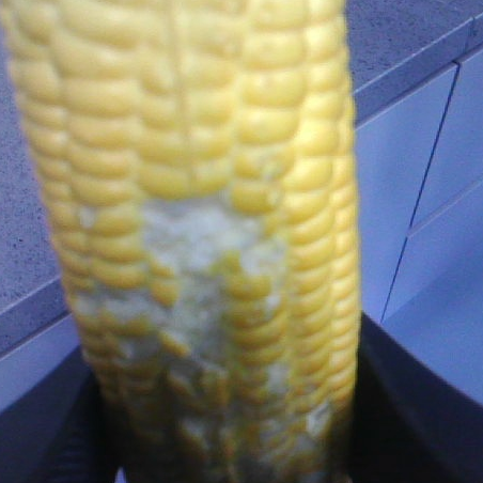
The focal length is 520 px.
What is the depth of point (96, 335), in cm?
8.4
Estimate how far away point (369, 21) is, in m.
0.56
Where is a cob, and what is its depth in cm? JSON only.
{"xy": [184, 102], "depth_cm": 6.7}
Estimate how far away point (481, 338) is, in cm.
121.7
